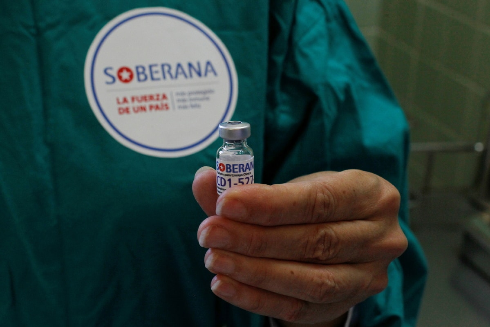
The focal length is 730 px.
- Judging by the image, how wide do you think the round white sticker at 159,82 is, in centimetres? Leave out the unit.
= 8.0
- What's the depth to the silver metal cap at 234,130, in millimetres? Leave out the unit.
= 310
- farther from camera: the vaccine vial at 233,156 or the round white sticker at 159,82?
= round white sticker
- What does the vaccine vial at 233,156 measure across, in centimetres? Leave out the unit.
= 1.6
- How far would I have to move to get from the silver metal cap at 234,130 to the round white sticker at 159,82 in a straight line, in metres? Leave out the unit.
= 0.092
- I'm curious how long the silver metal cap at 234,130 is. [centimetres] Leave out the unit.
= 1.3
